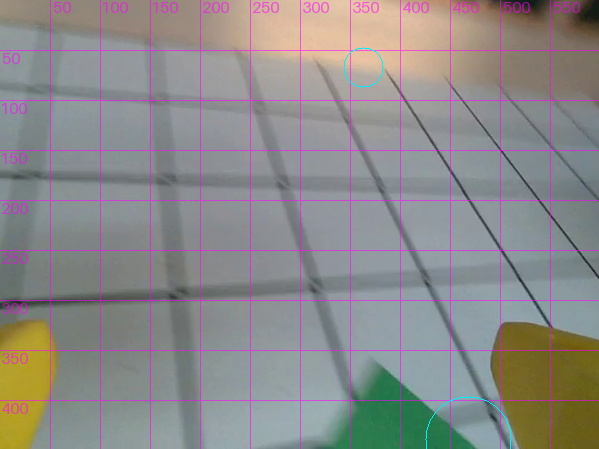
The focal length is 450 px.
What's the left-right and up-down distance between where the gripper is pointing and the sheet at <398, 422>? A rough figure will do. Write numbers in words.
Right: eighty millimetres / down: one hundred eighty-two millimetres.

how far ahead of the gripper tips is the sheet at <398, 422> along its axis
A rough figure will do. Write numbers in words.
One hundred nine millimetres.

